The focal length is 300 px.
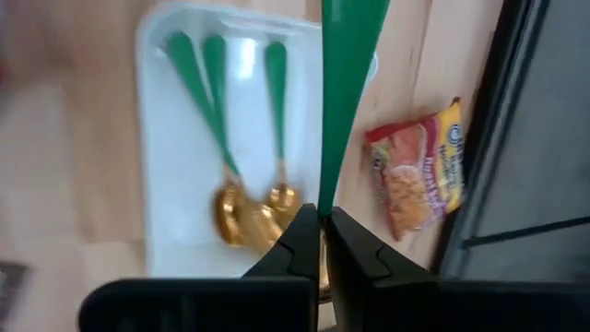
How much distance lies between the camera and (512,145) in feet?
5.98

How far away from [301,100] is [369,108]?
0.08 metres

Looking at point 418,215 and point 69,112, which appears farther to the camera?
point 418,215

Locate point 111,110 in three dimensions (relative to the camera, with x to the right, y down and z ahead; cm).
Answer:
(-13.4, -4.2, 21.7)

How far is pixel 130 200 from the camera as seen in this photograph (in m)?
0.24

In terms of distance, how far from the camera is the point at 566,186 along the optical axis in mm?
2235

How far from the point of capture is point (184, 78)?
0.723 feet

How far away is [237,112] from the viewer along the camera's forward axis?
24.4 centimetres

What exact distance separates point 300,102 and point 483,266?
2493mm

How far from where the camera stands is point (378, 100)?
0.30 m

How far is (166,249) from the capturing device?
26.6cm

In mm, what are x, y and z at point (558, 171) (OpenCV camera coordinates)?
(1871, 27, 2116)

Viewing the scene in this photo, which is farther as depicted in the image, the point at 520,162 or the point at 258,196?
the point at 520,162

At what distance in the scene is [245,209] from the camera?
0.26 meters

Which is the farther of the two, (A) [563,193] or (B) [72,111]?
(A) [563,193]
